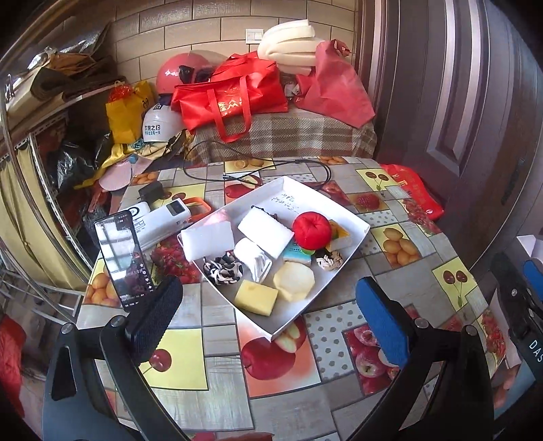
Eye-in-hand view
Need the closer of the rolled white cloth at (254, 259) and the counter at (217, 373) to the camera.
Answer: The counter.
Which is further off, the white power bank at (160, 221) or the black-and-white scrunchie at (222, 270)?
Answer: That's the white power bank.
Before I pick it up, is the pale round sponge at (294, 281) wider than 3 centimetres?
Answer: yes
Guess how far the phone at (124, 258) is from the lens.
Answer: It's about 26.9 centimetres away.
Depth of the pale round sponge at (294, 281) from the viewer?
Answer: 32.6 centimetres or so.
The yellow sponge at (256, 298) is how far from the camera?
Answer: Maybe 29.8 centimetres.
